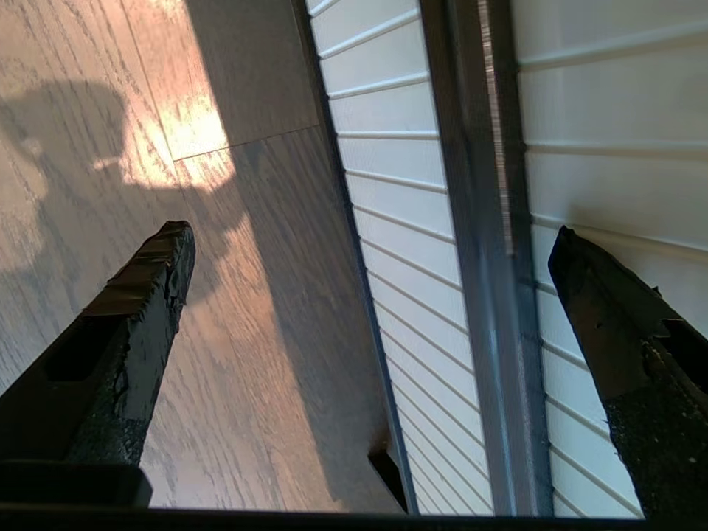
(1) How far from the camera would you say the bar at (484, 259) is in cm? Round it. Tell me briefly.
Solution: About 15 centimetres.
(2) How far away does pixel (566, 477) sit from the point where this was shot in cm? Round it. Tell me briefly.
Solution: Somewhere near 17 centimetres.
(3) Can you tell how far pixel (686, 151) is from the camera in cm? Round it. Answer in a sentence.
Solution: Its depth is about 10 centimetres.
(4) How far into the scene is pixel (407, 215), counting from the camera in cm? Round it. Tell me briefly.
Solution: About 22 centimetres from the camera.
